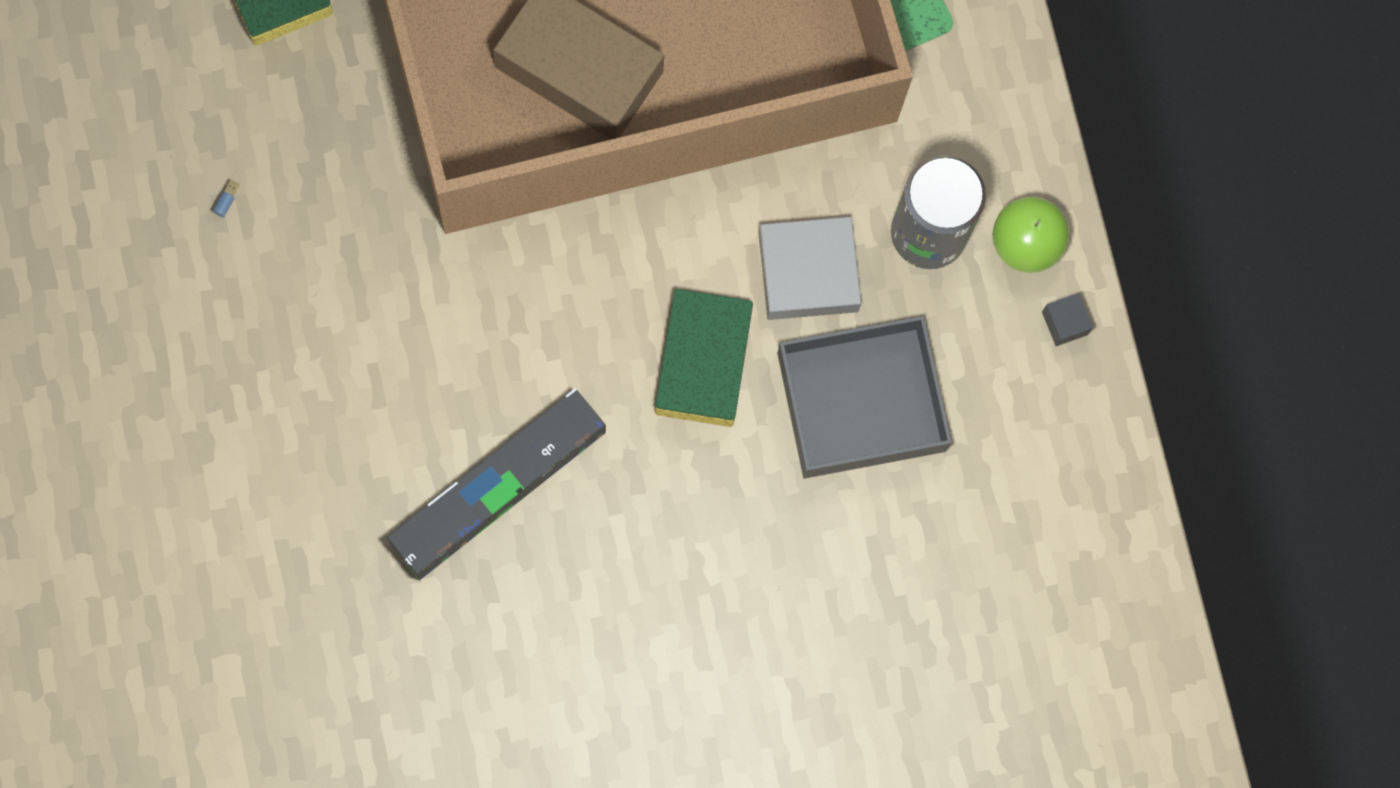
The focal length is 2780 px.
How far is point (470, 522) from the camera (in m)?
2.267
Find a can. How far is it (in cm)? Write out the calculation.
Pixel: (937, 212)
Edge pixels: (902, 194), (972, 229)
Span in pixels = √((972 − 902)² + (229 − 194)²) = 78 px
Physical span ≈ 6.3 cm
Distance from the camera = focal length × physical span ÷ span in pixels = 2780 × 6.3 ÷ 78 = 224.5 cm
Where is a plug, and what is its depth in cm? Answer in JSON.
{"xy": [226, 199], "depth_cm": 234.5}
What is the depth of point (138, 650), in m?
2.273
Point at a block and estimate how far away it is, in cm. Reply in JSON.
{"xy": [1067, 319], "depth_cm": 233.4}
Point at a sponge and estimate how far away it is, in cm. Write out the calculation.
Pixel: (704, 357)
Edge pixels: (694, 420), (714, 295)
Span in pixels = √((714 − 694)² + (420 − 295)²) = 127 px
Physical span ≈ 10.7 cm
Distance from the camera = focal length × physical span ÷ span in pixels = 2780 × 10.7 ÷ 127 = 234.2 cm
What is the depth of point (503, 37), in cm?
234.3
